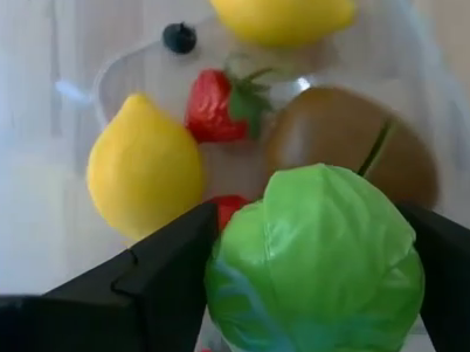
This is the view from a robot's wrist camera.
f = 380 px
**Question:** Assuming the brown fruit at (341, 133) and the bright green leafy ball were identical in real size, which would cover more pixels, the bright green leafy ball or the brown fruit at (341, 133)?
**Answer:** the bright green leafy ball

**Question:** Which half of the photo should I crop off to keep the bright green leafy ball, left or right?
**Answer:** left

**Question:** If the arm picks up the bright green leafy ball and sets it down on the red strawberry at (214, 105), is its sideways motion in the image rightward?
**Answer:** no

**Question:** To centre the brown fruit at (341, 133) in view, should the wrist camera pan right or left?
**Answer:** right

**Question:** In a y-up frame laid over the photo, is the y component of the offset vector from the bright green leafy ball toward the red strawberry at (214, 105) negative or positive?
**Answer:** positive

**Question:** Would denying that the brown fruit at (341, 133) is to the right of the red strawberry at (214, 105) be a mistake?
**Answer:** yes

